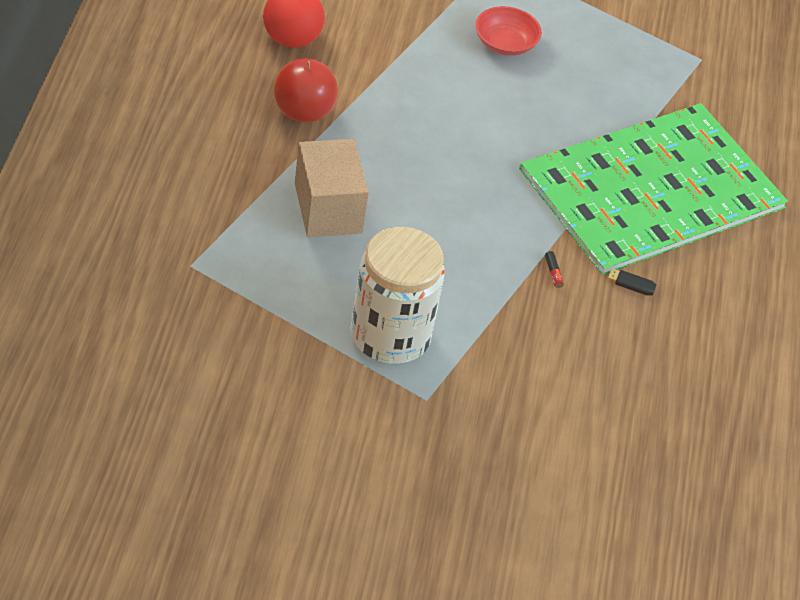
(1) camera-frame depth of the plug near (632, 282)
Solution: I'd say 6.4 ft.
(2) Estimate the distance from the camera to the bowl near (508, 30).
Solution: 7.2 ft, roughly.
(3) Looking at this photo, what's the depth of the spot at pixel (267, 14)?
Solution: Its depth is about 6.9 ft.
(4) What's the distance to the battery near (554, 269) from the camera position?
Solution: Roughly 6.4 ft.
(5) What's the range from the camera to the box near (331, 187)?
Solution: 6.3 ft or so.
